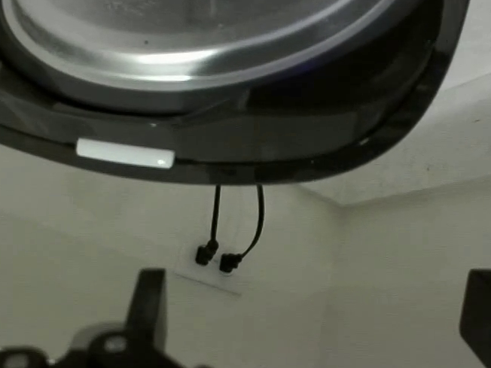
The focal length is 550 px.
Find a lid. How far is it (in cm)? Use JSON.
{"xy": [140, 22], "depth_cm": 21.6}
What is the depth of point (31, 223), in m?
0.67
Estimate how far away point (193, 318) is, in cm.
77.0
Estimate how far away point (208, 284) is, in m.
0.79
